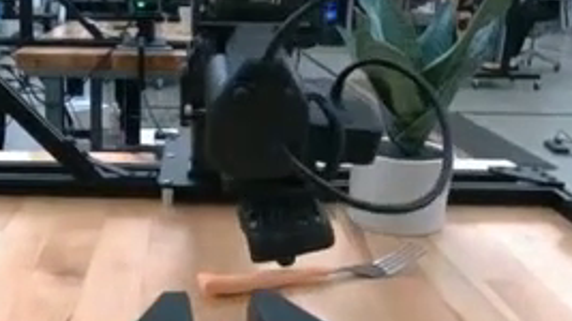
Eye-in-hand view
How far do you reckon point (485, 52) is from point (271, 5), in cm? approximately 31.9 cm
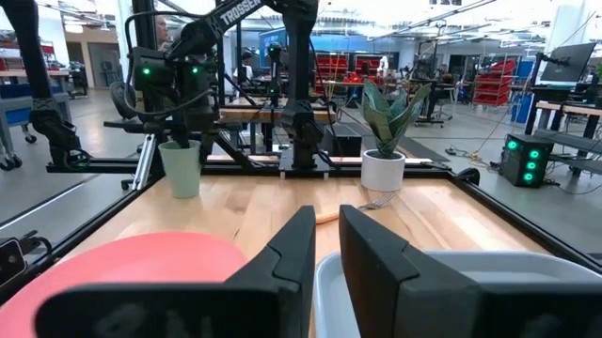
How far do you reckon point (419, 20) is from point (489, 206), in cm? approximately 567.3 cm
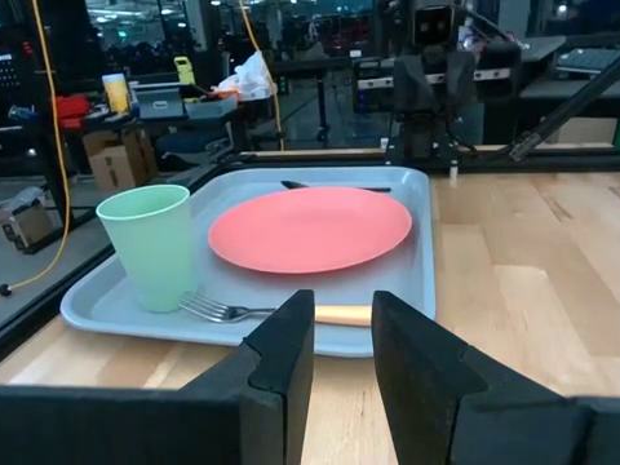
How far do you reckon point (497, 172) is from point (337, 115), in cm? approximately 284.0 cm
